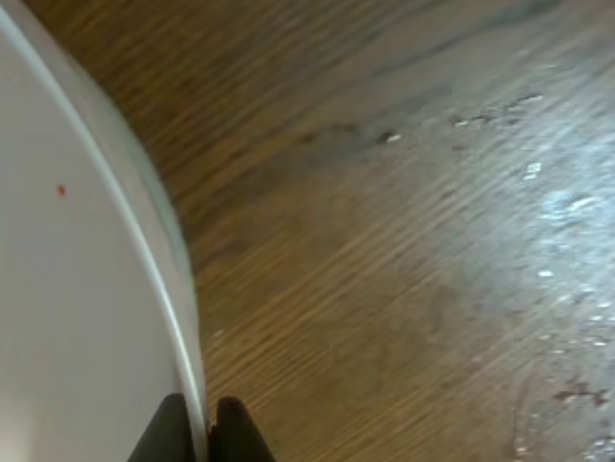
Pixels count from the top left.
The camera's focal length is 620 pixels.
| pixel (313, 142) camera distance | 159 millimetres. |
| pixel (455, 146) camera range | 167 millimetres. |
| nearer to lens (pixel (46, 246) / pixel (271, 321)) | Pixel (46, 246). |
